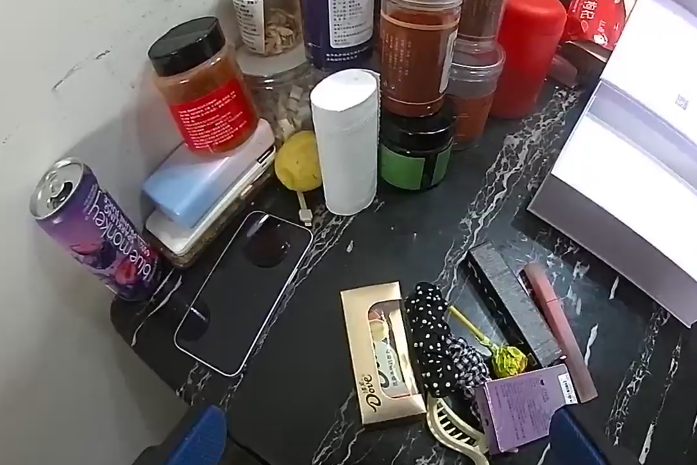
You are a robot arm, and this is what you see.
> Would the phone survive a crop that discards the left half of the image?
no
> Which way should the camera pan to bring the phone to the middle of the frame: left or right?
left
